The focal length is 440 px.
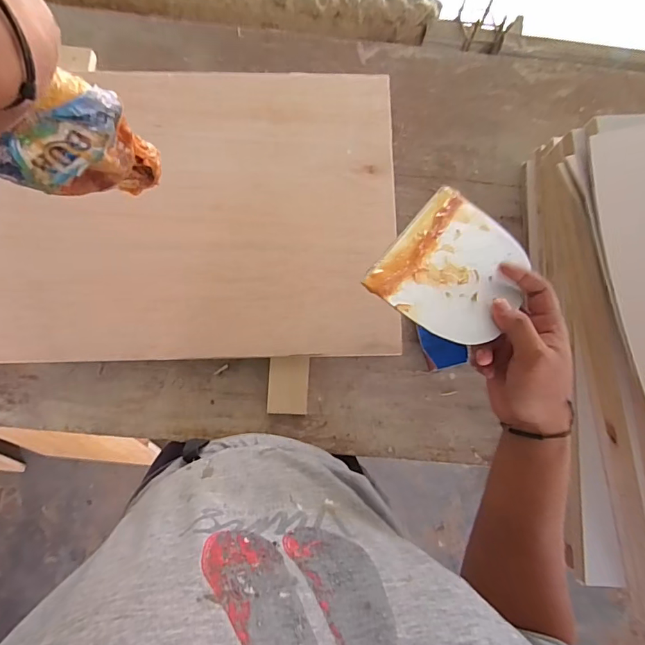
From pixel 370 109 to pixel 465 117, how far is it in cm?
15.5

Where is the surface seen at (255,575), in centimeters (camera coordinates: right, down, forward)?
(-3.7, 14.0, 24.4)

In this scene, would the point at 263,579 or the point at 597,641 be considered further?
the point at 597,641

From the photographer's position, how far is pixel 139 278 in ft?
1.905

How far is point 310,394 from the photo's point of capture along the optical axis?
58.1cm

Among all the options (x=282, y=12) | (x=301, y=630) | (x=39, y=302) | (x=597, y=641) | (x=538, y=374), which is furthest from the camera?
(x=597, y=641)

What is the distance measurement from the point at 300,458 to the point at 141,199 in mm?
407

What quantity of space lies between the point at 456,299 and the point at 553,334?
83 mm

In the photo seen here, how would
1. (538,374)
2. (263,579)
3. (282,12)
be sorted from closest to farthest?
(263,579)
(538,374)
(282,12)

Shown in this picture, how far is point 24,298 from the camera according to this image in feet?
1.816

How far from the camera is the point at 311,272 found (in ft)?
1.882

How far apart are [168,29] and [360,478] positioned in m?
0.669

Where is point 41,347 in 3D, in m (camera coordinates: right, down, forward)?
(-0.346, 0.030, 0.544)

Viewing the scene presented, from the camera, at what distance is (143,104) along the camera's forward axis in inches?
23.22

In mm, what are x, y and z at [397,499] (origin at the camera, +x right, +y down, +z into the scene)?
(223, 530, 1322)

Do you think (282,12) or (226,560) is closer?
(226,560)

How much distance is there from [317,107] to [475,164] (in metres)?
0.245

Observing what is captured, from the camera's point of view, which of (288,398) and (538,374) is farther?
(288,398)

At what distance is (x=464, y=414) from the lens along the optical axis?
1.930ft

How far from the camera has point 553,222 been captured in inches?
21.80

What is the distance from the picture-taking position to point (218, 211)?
59.8 centimetres

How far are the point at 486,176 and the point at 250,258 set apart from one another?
367mm

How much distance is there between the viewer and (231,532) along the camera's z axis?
289 mm
